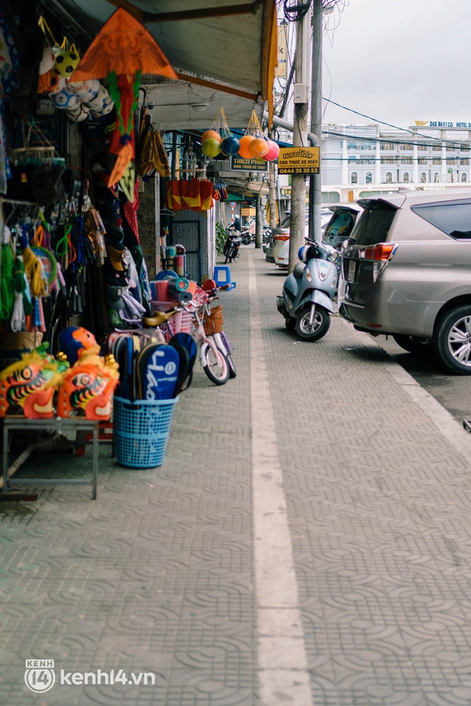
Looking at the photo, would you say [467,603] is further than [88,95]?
No

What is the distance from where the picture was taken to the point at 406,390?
27.2 feet

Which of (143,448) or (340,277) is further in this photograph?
(340,277)

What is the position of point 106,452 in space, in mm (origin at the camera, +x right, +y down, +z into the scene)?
(-987, 762, 6008)

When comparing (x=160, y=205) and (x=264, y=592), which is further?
(x=160, y=205)

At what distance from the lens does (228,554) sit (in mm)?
4242

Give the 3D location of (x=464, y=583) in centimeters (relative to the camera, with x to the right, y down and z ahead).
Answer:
(115, 115, 393)

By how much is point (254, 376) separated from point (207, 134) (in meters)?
4.03

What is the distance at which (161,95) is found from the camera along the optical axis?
941cm

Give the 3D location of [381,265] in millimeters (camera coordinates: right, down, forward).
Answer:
(1701, -1015, 9148)

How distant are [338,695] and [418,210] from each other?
711 centimetres

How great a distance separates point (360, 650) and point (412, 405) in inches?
179

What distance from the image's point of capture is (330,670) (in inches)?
125

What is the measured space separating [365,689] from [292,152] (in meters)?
13.2

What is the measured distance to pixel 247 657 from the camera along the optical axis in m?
3.26

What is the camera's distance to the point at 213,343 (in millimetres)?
8281

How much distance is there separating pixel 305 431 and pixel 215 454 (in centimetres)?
105

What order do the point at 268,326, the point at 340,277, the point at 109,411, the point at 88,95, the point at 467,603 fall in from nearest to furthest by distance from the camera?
the point at 467,603, the point at 109,411, the point at 88,95, the point at 340,277, the point at 268,326

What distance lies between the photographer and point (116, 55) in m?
4.42

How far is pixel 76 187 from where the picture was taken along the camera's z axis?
6324 mm

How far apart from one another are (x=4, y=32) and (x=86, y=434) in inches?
109

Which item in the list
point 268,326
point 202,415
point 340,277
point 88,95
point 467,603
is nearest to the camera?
point 467,603

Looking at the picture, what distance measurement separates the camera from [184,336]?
5957 millimetres
